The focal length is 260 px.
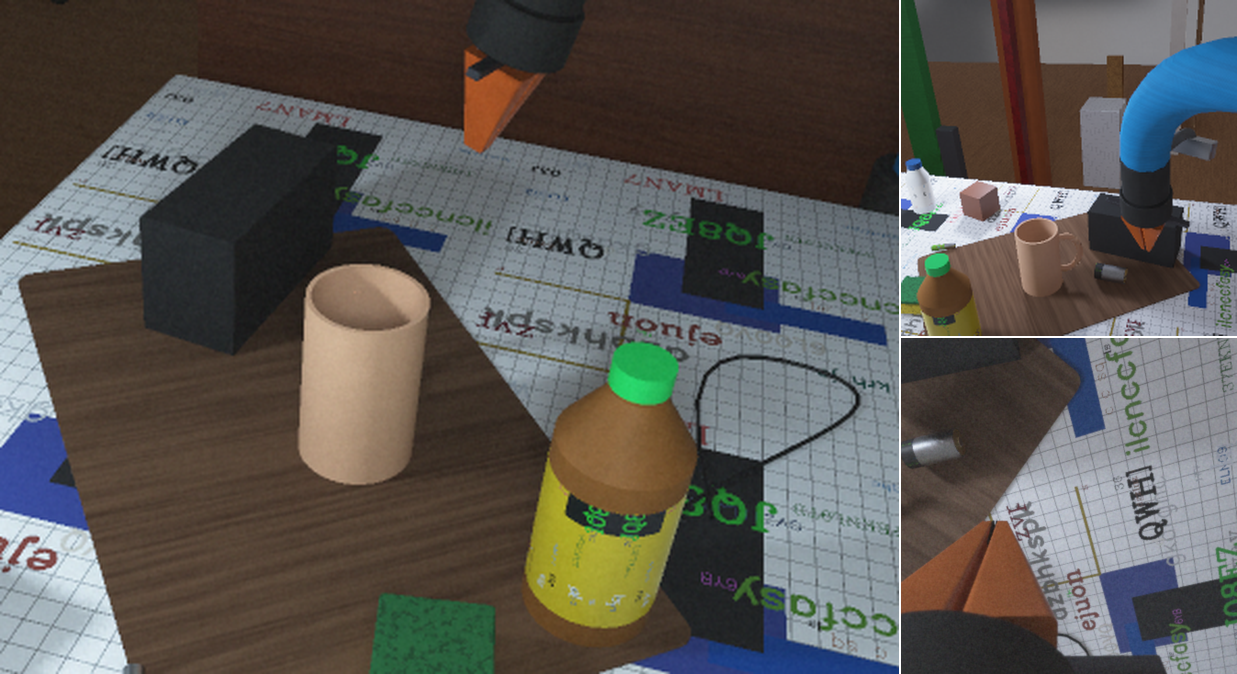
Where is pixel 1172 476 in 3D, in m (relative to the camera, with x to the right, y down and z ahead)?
(0.094, -0.027, 0.258)

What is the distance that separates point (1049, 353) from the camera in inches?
8.47

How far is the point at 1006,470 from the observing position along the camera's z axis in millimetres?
242

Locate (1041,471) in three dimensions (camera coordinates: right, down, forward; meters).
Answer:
(-0.028, -0.033, 0.247)

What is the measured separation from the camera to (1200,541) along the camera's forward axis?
28.0 cm

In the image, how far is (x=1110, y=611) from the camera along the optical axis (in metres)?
0.300

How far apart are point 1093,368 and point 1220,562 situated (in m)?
0.230

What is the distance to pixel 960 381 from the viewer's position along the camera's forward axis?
21.5 centimetres

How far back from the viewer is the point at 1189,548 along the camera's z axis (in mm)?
282

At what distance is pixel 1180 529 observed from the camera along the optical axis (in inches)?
10.82

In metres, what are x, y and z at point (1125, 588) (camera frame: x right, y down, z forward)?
(0.058, 0.089, 0.292)

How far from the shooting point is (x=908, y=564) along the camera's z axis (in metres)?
0.264

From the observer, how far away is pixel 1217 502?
0.269 metres
